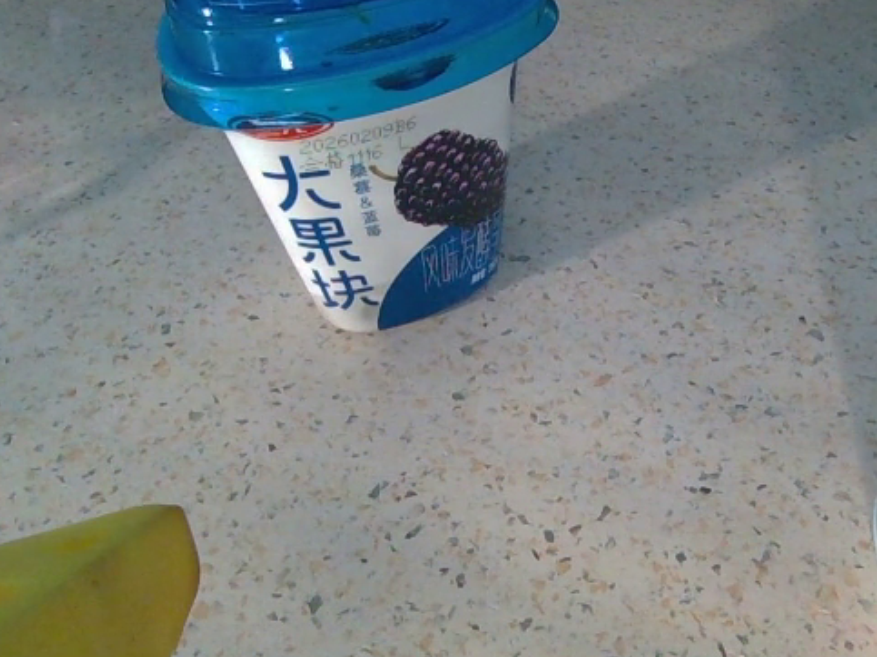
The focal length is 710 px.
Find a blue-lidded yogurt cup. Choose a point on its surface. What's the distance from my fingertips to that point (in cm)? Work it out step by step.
Where the fingertips would meet: at (545, 541), depth: about 9.3 cm
Blue-lidded yogurt cup: at (354, 89), depth: about 15.2 cm
Forward = object depth - fingertip depth = 15.2 - 9.3 = 5.9 cm
Right of the fingertips: about -4.0 cm
Down from the fingertips: about -7.5 cm
Distance = sqrt(forward^2 + right^2 + down^2) = sqrt(5.9^2 + (-4.0)^2 + (-7.5)^2) = 10.3 cm
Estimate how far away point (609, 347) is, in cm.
22.3
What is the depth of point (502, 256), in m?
0.253
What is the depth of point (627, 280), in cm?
24.4
